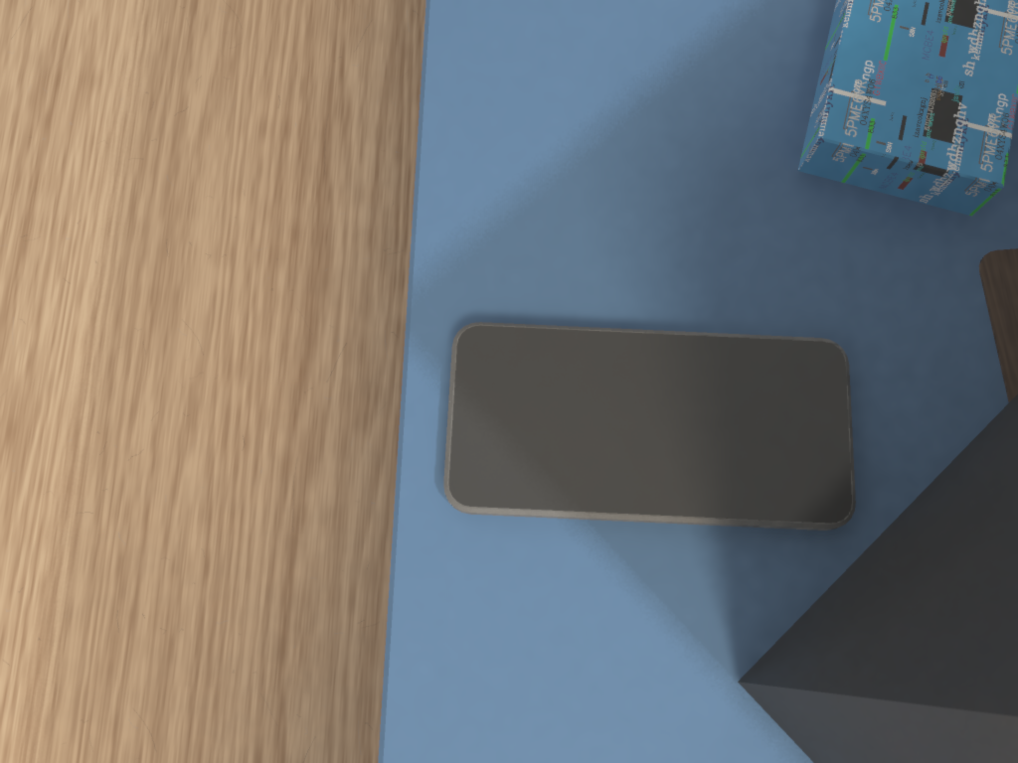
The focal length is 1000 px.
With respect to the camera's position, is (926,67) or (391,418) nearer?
(926,67)

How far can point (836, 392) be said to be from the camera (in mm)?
383

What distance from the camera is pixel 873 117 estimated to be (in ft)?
1.286

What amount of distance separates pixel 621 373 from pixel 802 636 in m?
0.115

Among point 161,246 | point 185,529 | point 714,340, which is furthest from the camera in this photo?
point 161,246

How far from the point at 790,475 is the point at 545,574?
99mm

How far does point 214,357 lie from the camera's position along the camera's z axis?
105.4 centimetres

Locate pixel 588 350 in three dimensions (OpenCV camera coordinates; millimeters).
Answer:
(31, -12, 386)

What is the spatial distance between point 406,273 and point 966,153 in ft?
2.468

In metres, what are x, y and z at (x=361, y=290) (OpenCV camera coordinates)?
(-0.159, -0.098, 1.076)

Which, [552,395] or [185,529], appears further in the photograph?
[185,529]

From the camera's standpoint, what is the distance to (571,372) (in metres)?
0.383

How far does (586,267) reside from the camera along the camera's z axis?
40.4cm

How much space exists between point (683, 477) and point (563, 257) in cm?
10.1

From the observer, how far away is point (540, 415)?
1.243ft

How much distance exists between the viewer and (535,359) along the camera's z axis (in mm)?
385

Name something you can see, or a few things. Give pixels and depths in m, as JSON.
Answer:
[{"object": "box", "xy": [918, 99], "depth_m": 0.394}]

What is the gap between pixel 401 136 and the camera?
3.690 ft
